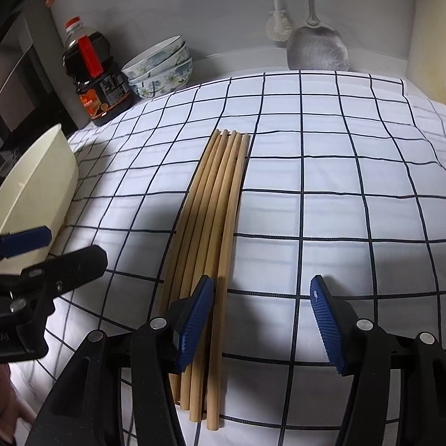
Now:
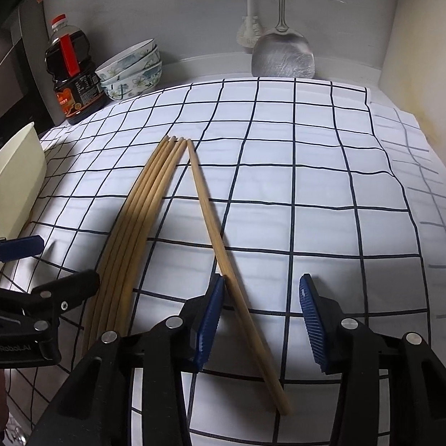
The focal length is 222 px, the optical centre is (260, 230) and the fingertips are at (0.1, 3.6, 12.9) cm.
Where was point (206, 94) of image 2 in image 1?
[249, 87]
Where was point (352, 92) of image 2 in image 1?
[389, 84]
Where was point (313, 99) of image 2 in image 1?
[356, 92]
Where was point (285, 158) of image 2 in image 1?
[343, 149]
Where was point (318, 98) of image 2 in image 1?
[360, 90]
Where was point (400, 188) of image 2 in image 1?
out of view
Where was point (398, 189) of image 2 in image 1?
out of view
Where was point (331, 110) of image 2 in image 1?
[374, 103]
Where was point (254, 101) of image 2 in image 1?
[300, 94]
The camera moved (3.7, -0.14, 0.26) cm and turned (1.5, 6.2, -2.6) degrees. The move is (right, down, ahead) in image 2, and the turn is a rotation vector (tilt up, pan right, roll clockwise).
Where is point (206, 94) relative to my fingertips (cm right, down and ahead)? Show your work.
Same point in image 1: (249, 87)
Lens distortion: too large to triangulate
Estimated depth ~ 24.1 cm
Right of the camera ~ -7.0 cm
Down from the camera ~ -17.7 cm
Offset = (right, down, depth) - fingertips = (-7.0, -17.7, 24.1) - (0.1, 3.6, 12.9) = (-7.1, -21.3, 11.2) cm
Between the fingers? no
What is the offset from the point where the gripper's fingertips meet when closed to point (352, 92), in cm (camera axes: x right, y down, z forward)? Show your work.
Same point in image 1: (389, 84)
Lens distortion: too large to triangulate
Estimated depth ~ 22.4 cm
Right of the camera ~ 11.6 cm
Down from the camera ~ -17.7 cm
Offset = (right, down, depth) - fingertips = (11.6, -17.7, 22.4) - (0.1, 3.6, 12.9) = (11.5, -21.3, 9.5) cm
Between the fingers? no
